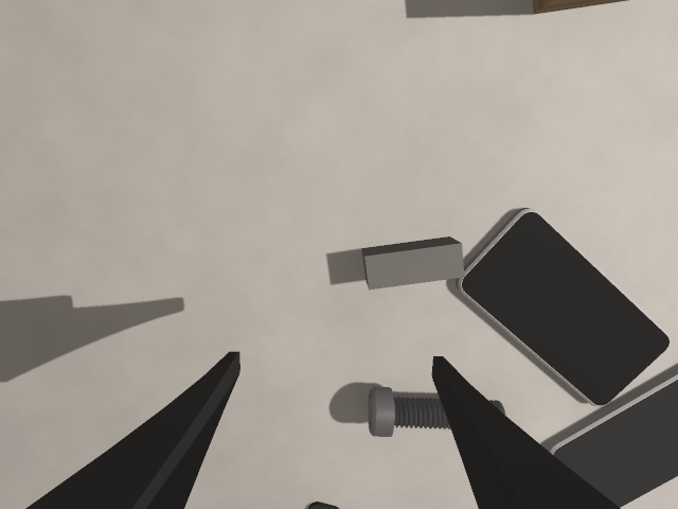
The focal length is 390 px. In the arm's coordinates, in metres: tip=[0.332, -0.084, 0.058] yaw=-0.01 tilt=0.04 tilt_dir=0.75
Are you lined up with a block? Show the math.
Block: pixel (413, 262)
Going straight down, the gripper lands at: (333, 268)
Gap right in the image ≈ 0.048 m
Gap up in the image ≈ 0.011 m
Image right, in the arm's axes = (cos(yaw), sin(yaw)) = (cos(-0.01), sin(-0.01)) = (1.000, -0.010)
Image up, in the arm's axes = (-sin(yaw), cos(yaw)) = (0.010, 1.000)
Move = gap right × image right + gap up × image up = 0.048 × (1.000, -0.010) + 0.011 × (0.010, 1.000) = (0.048, 0.011) m
Goal = tip + move = (0.332, -0.084) + (0.048, 0.011) = (0.380, -0.073) m
Distance to move = √(0.048² + 0.011²) = 0.049 m
Lined up (within 0.02 m)? 0.049 ≥ 0.02, so no
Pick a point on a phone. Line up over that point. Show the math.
Phone: pixel (561, 308)
Going straight down, the gripper lands at: (333, 268)
Gap right in the image ≈ 0.151 m
Gap up in the image ≈ -0.021 m
Image right, in the arm's axes = (cos(yaw), sin(yaw)) = (cos(-0.01), sin(-0.01)) = (1.000, -0.010)
Image up, in the arm's axes = (-sin(yaw), cos(yaw)) = (0.010, 1.000)
Move = gap right × image right + gap up × image up = 0.151 × (1.000, -0.010) + (-0.021) × (0.010, 1.000) = (0.151, -0.023) m
Goal = tip + move = (0.332, -0.084) + (0.151, -0.023) = (0.483, -0.107) m
Distance to move = √(0.151² + (-0.023)²) = 0.153 m
Lined up before moving (within 0.02 m)? 0.153 ≥ 0.02, so no
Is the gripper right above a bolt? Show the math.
Bolt: pixel (406, 413)
Going straight down, the gripper lands at: (333, 268)
Gap right in the image ≈ 0.050 m
Gap up in the image ≈ -0.091 m
Image right, in the arm's axes = (cos(yaw), sin(yaw)) = (cos(-0.01), sin(-0.01)) = (1.000, -0.010)
Image up, in the arm's axes = (-sin(yaw), cos(yaw)) = (0.010, 1.000)
Move = gap right × image right + gap up × image up = 0.050 × (1.000, -0.010) + (-0.091) × (0.010, 1.000) = (0.049, -0.091) m
Goal = tip + move = (0.332, -0.084) + (0.049, -0.091) = (0.381, -0.175) m
Distance to move = √(0.049² + (-0.091)²) = 0.103 m
Lined up (within 0.02 m)? 0.103 ≥ 0.02, so no
